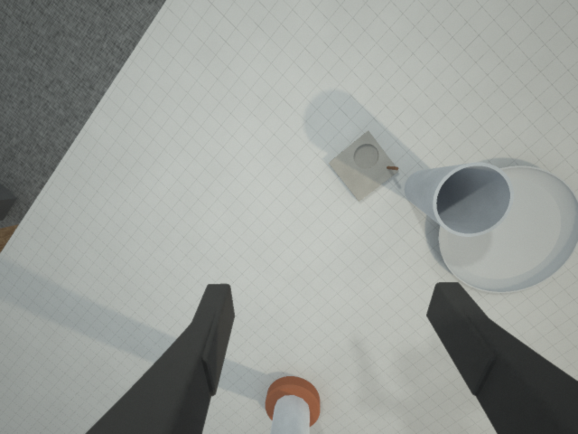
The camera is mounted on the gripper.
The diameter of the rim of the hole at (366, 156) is 32 millimetres.
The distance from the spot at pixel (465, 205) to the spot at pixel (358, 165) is 131 millimetres.
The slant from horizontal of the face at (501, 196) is 85 degrees.
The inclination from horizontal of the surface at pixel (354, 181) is 0 degrees.
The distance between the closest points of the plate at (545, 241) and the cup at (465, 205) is 9 millimetres.
